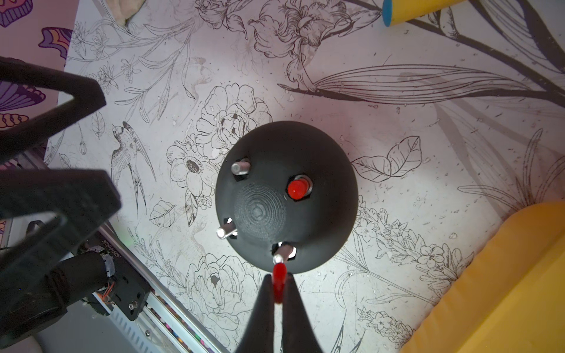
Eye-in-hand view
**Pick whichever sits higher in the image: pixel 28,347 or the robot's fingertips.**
In the image, the robot's fingertips appear higher than pixel 28,347.

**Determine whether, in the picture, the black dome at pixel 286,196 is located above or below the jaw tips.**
The black dome at pixel 286,196 appears above the jaw tips in the picture.

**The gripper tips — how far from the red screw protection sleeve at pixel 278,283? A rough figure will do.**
~1 centimeter.

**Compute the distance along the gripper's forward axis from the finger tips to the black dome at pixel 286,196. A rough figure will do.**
~4 centimeters.

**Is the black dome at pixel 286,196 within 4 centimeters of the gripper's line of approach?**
Yes.

